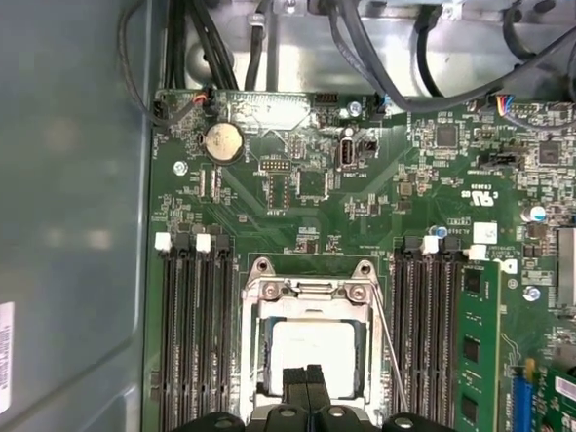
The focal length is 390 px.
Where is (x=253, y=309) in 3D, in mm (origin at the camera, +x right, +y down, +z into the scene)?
(-18, 50, 205)

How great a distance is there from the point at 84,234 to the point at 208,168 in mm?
82

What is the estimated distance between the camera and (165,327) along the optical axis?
0.201m

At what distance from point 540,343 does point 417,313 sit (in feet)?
0.236

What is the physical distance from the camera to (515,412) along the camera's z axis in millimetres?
206

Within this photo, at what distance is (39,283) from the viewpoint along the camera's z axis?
0.117 meters

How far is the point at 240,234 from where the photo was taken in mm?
210

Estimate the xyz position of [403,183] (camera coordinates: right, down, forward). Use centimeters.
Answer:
(6.3, -1.7, 21.2)

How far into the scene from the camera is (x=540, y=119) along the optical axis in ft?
0.717

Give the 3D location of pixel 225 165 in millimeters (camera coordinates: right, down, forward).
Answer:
(-34, -28, 212)

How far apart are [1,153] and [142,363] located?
5.69 inches

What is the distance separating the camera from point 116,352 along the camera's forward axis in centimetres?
17.5

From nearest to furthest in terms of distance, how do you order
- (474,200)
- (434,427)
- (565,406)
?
1. (434,427)
2. (565,406)
3. (474,200)

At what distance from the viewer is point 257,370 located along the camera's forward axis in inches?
7.97

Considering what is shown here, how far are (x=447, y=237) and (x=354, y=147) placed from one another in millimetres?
68

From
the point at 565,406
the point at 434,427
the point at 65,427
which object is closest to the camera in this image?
the point at 434,427

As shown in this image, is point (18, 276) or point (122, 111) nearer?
point (18, 276)

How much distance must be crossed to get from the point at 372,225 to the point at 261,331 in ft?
0.271

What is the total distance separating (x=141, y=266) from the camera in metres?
0.202

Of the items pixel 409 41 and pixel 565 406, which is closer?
pixel 565 406

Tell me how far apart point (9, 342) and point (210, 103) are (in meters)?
0.139

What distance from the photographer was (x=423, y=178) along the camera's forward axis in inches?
8.44
